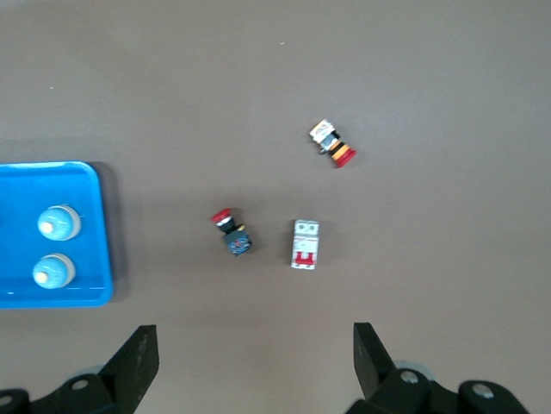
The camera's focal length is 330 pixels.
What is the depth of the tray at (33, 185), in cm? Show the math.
Physical size ≈ 26.4 cm
Edge pixels: (53, 162), (56, 306)
Size in pixels = √((56 − 53)² + (306 − 162)²) = 144 px
Distance from the camera = focal length × physical size / size in pixels = 330 × 26.4 / 144 = 60.5 cm
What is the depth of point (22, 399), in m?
0.097
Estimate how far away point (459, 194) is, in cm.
55.3
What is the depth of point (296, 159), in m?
0.561
